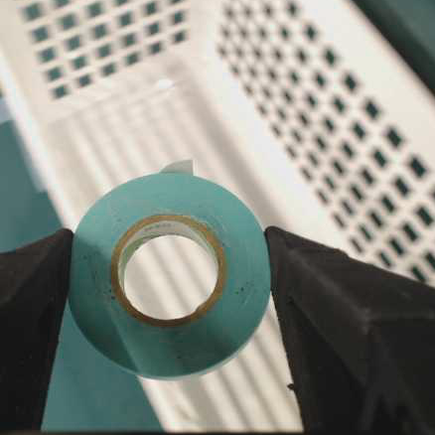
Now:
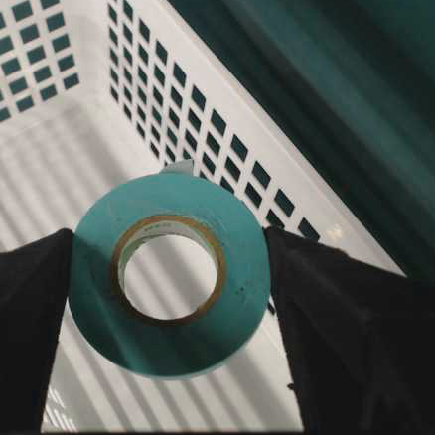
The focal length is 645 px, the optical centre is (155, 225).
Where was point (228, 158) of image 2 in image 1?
[351, 122]
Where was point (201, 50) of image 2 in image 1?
[337, 8]
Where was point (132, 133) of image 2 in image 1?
[237, 93]
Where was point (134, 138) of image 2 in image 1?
[239, 98]
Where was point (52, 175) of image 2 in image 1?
[154, 131]
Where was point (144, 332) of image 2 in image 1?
moved
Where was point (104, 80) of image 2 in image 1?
[213, 38]
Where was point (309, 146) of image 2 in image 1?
hidden
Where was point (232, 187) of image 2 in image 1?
[351, 151]
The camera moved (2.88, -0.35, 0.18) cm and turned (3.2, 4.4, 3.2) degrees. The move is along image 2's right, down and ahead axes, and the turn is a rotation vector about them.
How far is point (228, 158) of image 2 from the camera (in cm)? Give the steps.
Same point in image 1: (351, 122)
Lens distortion: small
Corrected for the turn = (351, 122) rotated by (-3.2, -4.4, -3.2) degrees = (292, 151)
Parallax in x = 292 - 228 = 64 px
Pixels from centre = 292 - 155 = 137 px
Depth = (focal length * move right - pixels from centre * move ahead) / parallax = (645 * 2.88 - 137 * 0.18) / 64 = (1857.6 - 24.66) / 64 = 1832.94 / 64 = 28.6 cm
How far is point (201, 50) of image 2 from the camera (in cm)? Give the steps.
Same point in image 1: (337, 8)
Lens distortion: small
Corrected for the turn = (337, 8) rotated by (-3.2, -4.4, -3.2) degrees = (271, 43)
Parallax in x = 271 - 201 = 70 px
Pixels from centre = 271 - 155 = 116 px
Depth = (focal length * move right - pixels from centre * move ahead) / parallax = (645 * 2.88 - 116 * 0.18) / 70 = (1857.6 - 20.88) / 70 = 1836.72 / 70 = 26.2 cm
